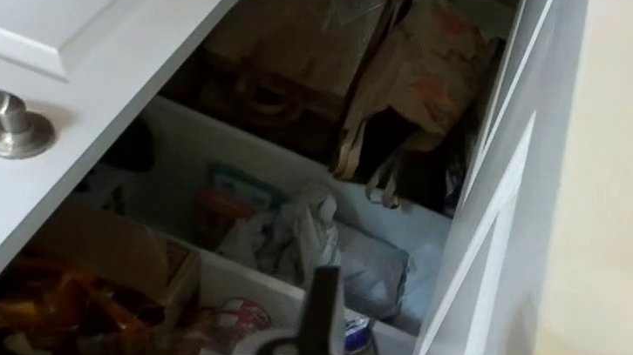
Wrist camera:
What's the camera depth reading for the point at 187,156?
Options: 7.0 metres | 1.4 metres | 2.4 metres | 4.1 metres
1.4 metres
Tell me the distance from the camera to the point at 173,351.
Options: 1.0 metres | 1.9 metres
1.0 metres
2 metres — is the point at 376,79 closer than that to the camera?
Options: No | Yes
Yes
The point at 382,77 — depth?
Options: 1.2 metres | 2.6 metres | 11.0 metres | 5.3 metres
1.2 metres
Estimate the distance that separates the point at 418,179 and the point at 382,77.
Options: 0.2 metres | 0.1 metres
0.2 metres
